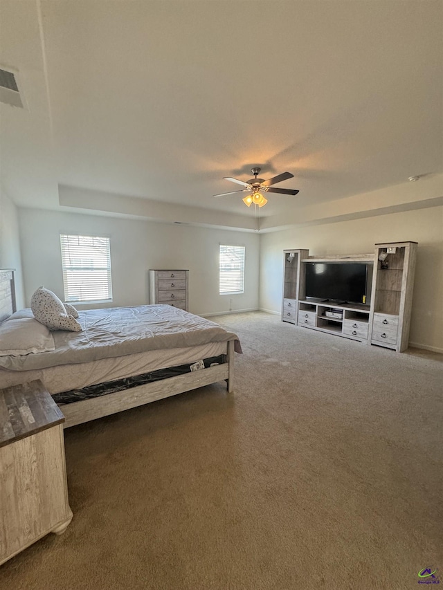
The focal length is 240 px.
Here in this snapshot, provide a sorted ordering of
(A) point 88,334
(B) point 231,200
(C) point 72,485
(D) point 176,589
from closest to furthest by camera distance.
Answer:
(D) point 176,589
(C) point 72,485
(A) point 88,334
(B) point 231,200

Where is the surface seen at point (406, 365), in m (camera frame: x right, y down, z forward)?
(2.57, 0.98, 3.38)

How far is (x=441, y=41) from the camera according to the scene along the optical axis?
54.2 inches

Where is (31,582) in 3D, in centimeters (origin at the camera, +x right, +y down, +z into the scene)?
(-83, 125, 106)

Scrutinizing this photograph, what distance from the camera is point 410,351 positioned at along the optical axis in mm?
3941

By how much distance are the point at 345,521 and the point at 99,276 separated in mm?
5056

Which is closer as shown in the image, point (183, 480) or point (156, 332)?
point (183, 480)

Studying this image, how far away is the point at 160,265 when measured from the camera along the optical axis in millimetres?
5574

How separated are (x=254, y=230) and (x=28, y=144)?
16.3ft

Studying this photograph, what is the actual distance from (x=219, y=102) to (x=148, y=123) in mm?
703

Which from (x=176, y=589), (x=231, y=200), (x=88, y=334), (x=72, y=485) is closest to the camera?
(x=176, y=589)

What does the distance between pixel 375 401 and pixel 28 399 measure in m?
2.96

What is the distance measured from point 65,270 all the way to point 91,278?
46cm

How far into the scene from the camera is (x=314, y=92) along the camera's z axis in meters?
1.78

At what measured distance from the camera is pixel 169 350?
2.30 meters

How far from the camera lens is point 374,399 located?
8.34 feet

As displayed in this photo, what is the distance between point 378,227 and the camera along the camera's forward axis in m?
4.55

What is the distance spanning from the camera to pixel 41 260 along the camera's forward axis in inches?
172

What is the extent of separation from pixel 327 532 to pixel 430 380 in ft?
8.54

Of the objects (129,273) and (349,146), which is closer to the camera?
(349,146)

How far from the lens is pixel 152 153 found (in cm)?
276

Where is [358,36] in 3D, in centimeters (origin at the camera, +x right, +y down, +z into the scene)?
(76, -144, 136)

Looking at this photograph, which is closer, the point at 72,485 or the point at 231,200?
the point at 72,485
